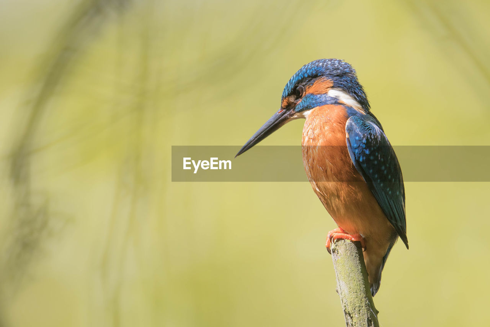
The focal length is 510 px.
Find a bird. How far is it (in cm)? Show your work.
Position in the image: (345, 159)
Endpoints: (304, 64), (379, 288)
Size in pixels = sqrt((379 - 304)^2 + (288 - 64)^2) = 236 px
Actual size: about 12.5 cm
Distance from the camera = focal length * actual size / size in pixels = 510 * 12.5 / 236 = 27.0 cm
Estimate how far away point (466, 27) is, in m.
0.378
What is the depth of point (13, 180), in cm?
39.7
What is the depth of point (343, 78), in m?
0.287
